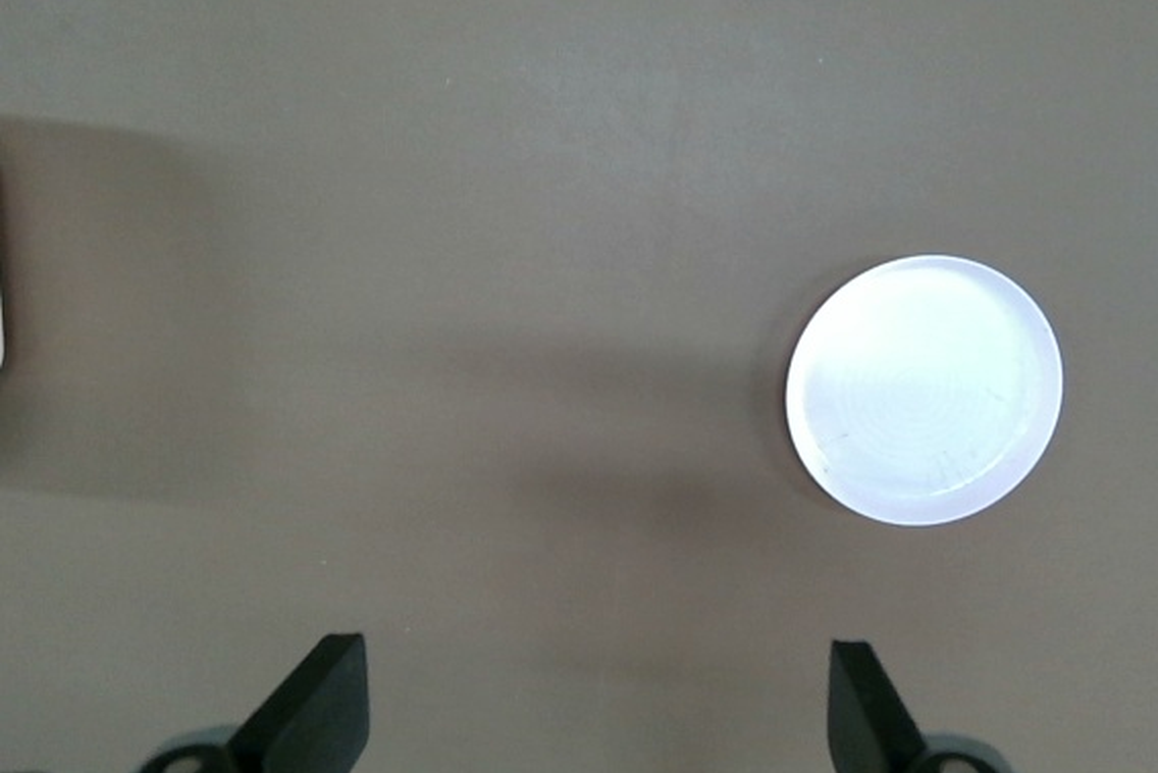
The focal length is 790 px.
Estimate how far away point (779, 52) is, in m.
0.508
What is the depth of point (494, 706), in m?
0.595
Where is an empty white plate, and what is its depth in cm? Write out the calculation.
Position in the image: (924, 392)
Edge pixels: (785, 390), (1063, 390)
Size in the image = 1063 - 785 = 278 px
Real size: about 18.9 cm
Distance = focal length * real size / size in the image = 790 * 18.9 / 278 = 53.7 cm
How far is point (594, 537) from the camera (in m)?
0.570
